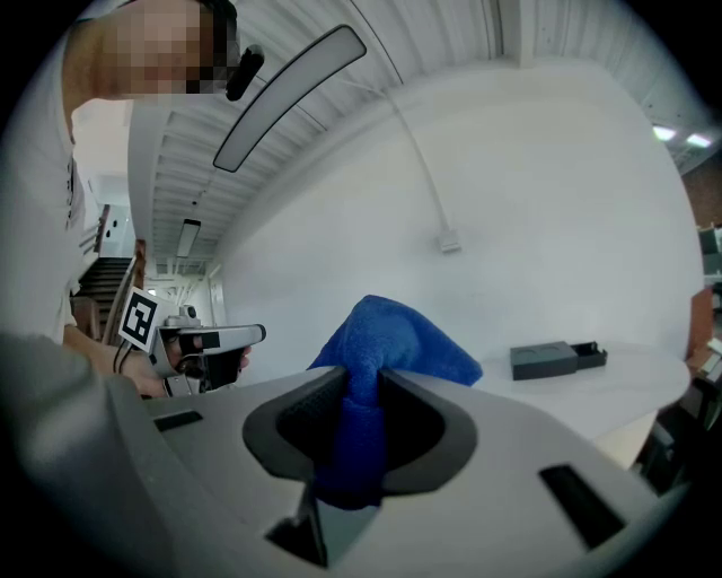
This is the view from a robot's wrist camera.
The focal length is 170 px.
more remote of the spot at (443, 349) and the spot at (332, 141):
spot at (332, 141)
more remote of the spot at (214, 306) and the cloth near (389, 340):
spot at (214, 306)
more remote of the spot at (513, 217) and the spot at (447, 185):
spot at (447, 185)
